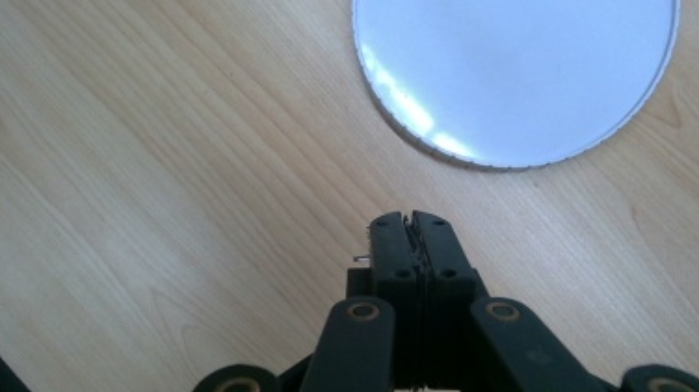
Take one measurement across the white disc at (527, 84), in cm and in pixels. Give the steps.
Actual size ≈ 14.9 cm
Edge pixels: (369, 84), (655, 84)
Size in the image = 655 - 369 = 286 px
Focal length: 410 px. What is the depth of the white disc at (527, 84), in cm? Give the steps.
Distance from the camera = focal length * actual size / size in the image = 410 * 14.9 / 286 = 21.4 cm
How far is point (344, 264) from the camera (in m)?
0.23
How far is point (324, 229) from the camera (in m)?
0.23
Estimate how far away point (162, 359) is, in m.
0.24
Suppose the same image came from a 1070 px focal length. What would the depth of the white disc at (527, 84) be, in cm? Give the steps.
Distance from the camera = focal length * actual size / size in the image = 1070 * 14.9 / 286 = 55.7 cm
